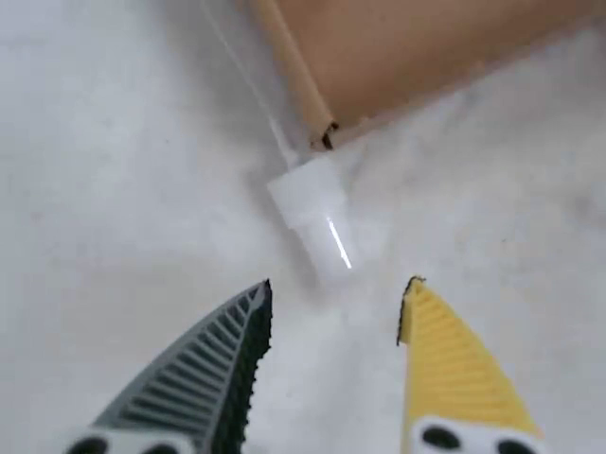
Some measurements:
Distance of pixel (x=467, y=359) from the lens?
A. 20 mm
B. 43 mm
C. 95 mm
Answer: C
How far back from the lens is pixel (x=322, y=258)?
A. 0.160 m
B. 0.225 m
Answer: A
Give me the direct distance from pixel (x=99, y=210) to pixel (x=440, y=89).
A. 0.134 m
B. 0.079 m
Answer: A
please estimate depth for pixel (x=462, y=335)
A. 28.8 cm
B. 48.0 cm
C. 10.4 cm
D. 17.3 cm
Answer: C
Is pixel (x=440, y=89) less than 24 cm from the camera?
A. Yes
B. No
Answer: A
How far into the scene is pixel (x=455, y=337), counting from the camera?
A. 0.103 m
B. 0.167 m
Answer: A
